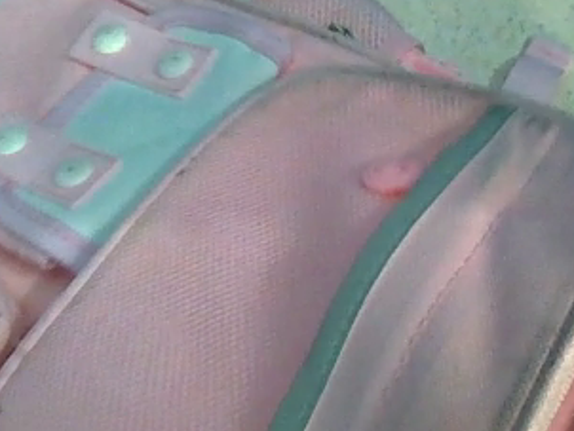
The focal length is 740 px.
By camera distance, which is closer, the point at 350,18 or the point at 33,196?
the point at 33,196

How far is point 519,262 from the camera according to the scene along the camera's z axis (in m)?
0.191

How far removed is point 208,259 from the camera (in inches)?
9.01

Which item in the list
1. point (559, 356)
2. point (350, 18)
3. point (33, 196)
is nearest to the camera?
point (559, 356)

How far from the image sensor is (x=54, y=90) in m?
0.303

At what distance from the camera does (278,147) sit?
0.832ft

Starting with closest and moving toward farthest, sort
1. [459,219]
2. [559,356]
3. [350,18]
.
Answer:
1. [559,356]
2. [459,219]
3. [350,18]

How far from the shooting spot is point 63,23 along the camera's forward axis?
325 mm

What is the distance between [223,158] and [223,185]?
0.038ft

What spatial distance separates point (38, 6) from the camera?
0.332 metres

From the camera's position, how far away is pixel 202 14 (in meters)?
0.316

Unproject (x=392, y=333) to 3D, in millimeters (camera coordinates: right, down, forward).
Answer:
(27, 30, 188)

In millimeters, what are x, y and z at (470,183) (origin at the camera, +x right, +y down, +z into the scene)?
(53, -9, 211)

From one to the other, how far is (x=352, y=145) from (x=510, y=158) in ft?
0.175

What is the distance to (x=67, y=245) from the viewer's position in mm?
243

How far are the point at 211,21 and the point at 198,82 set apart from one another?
36 millimetres

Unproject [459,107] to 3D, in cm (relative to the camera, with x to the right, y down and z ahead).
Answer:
(5.6, -3.5, 24.0)

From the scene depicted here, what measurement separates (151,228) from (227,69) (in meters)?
0.079

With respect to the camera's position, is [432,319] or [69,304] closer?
[432,319]

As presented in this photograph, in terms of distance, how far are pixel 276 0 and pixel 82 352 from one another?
0.192 m

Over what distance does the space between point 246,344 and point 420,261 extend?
0.054 meters

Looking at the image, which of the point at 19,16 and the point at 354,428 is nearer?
the point at 354,428

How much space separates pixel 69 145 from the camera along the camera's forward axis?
279mm
